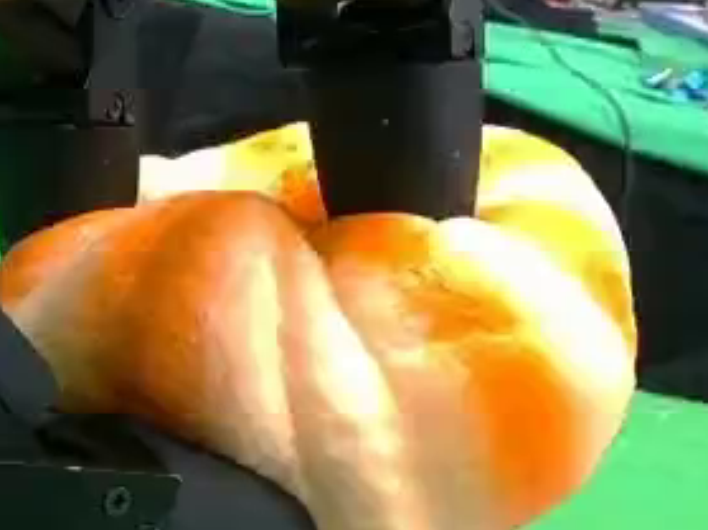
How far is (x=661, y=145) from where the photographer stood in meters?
0.78

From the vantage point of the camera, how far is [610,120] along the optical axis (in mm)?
778

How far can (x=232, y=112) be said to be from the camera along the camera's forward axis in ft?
2.58

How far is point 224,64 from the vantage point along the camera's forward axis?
2.559 ft

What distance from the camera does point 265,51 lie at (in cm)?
77.4

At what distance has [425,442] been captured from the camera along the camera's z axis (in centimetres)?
12.1

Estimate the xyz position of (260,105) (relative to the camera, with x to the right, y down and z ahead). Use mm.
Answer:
(-74, -127, 782)

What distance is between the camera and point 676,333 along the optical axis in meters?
0.82

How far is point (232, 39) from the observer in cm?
77.4

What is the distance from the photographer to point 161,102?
797 millimetres
